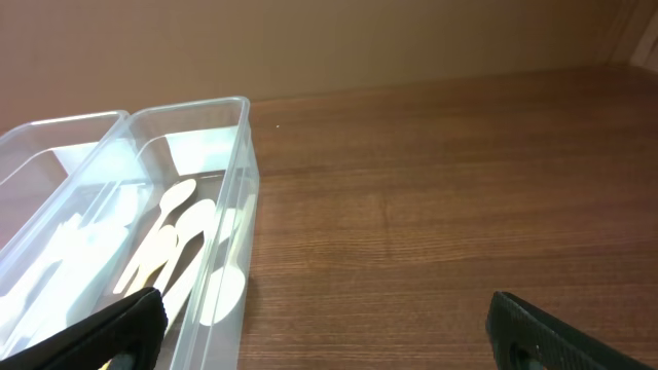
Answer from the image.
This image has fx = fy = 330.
**Question:** Give me the range from the camera to the spoon near (181, 190).
**Answer:** 39 centimetres

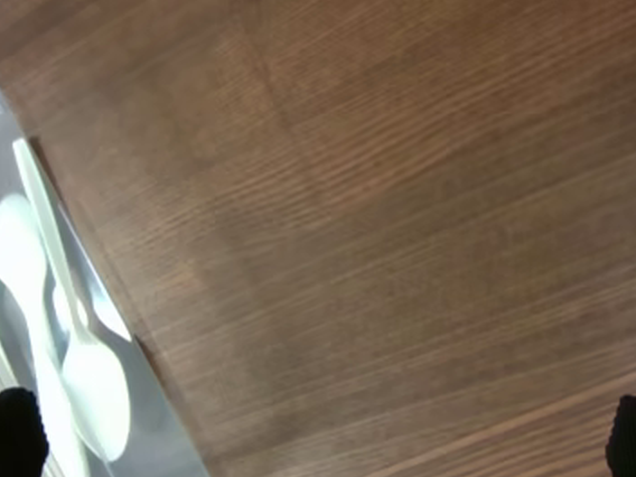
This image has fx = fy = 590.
**Question:** Give me the range from the camera to the white spoon near (15, 246).
**Answer:** 30 centimetres

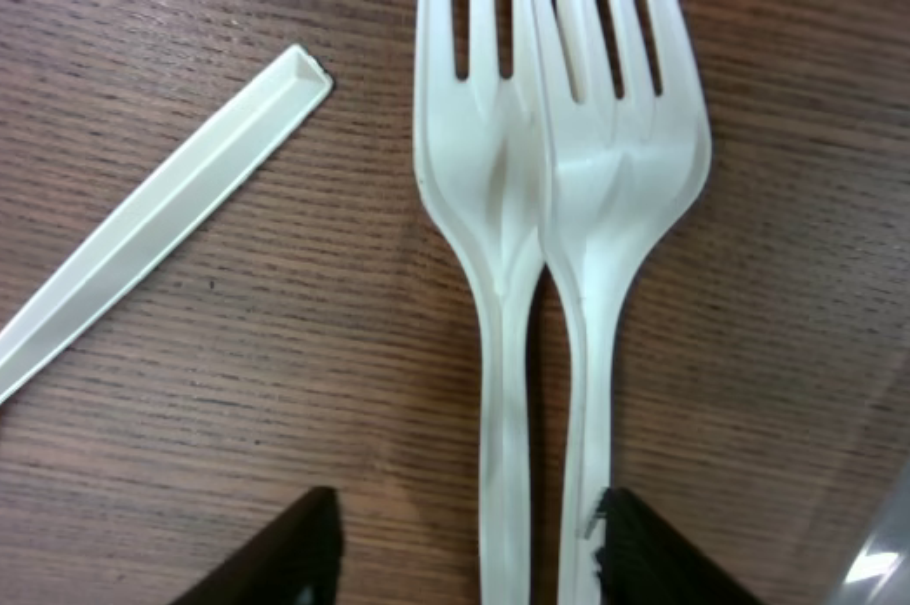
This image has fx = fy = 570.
**Question:** Give me the range from the camera to the white fork near (632, 139).
**Answer:** 9 centimetres

